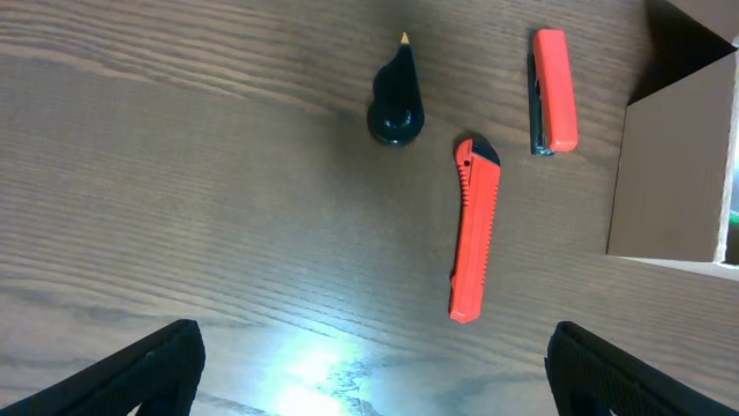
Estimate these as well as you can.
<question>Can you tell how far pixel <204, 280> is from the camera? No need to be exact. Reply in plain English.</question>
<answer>306mm from the camera.</answer>
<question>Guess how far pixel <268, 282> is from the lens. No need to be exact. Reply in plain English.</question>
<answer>The camera is 308mm from pixel <268, 282>.</answer>
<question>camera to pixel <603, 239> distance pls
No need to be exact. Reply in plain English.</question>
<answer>The depth is 321mm.</answer>
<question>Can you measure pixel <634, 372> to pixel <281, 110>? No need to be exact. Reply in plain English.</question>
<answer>roughly 304mm</answer>
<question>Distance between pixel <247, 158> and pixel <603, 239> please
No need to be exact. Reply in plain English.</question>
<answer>They're about 312mm apart.</answer>
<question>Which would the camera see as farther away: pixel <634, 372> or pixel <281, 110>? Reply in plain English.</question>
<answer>My answer is pixel <281, 110>.</answer>
